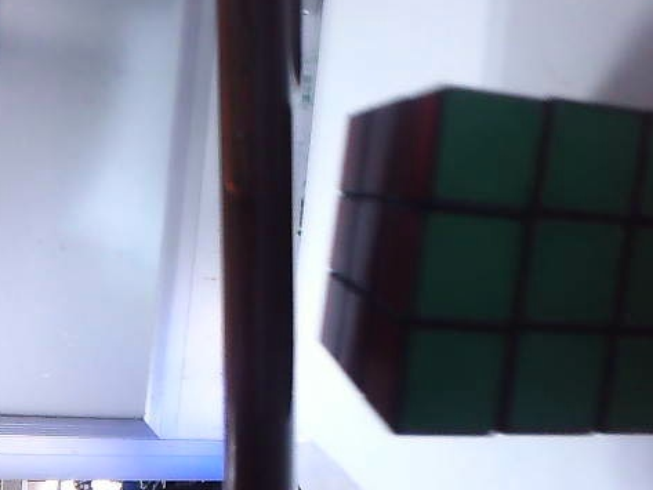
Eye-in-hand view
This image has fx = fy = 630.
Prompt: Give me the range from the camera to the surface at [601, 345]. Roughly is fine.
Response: 11 centimetres

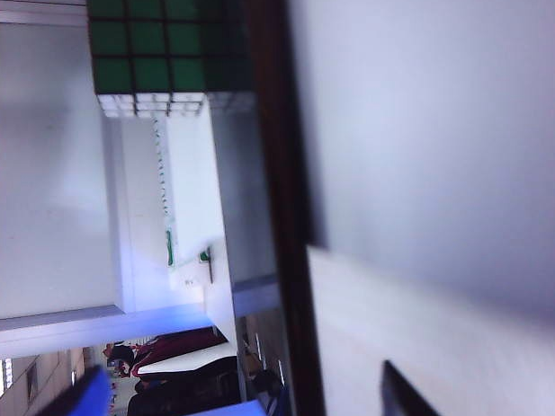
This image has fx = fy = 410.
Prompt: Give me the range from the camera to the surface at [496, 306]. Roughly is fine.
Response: 12 centimetres

